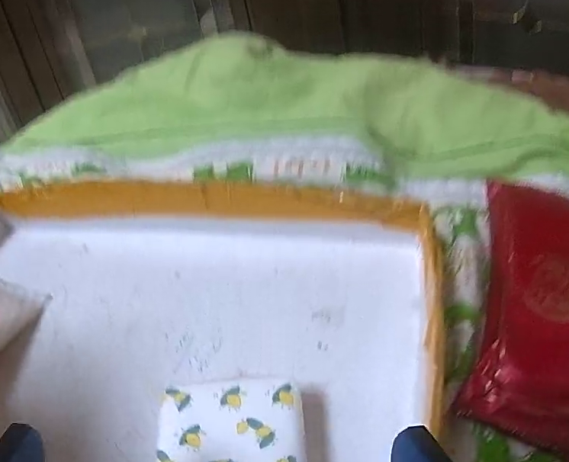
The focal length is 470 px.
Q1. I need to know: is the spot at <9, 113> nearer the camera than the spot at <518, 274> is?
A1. no

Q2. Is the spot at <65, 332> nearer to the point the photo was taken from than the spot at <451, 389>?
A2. no

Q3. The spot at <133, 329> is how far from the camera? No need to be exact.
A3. 229 millimetres

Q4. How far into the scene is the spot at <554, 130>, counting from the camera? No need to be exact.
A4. 282 millimetres

